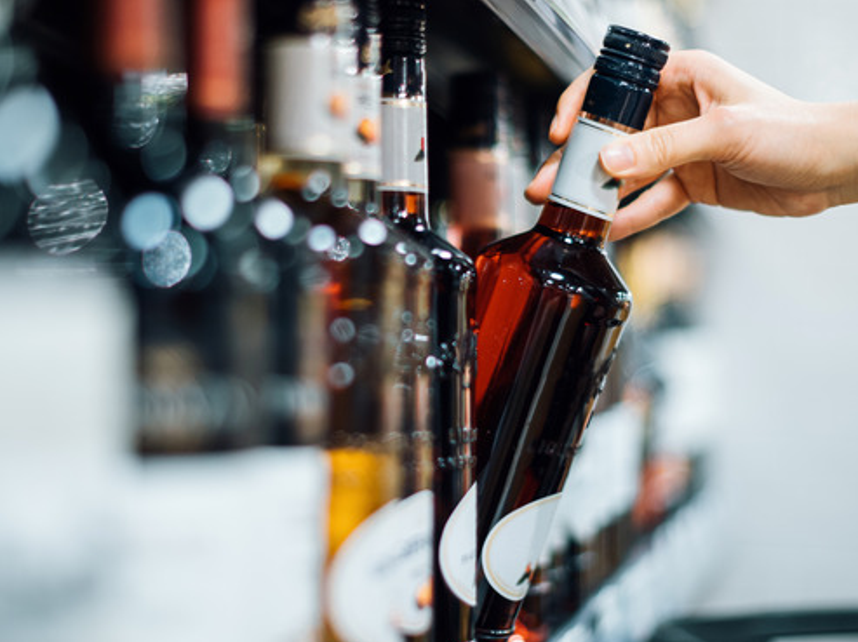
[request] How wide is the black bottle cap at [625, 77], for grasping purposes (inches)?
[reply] Approx. 1.2 inches.
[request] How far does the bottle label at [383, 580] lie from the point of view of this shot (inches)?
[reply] Approx. 20.8 inches.
